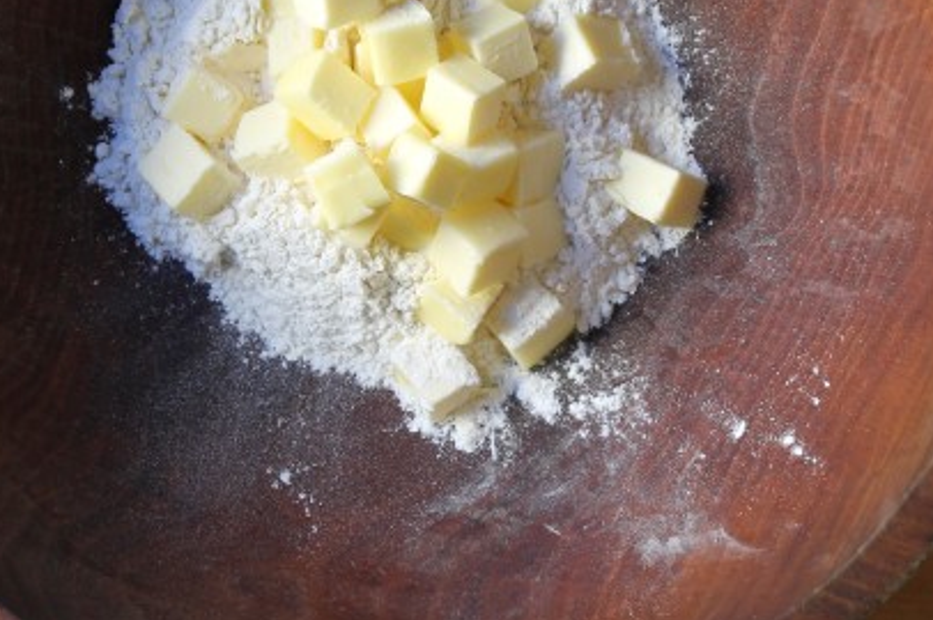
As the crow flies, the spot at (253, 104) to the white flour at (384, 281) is 0.05 m.
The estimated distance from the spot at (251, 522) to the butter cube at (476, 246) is 0.07 m.
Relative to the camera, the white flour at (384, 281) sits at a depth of 0.50 m.
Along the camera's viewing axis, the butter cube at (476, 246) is 0.48 m out.
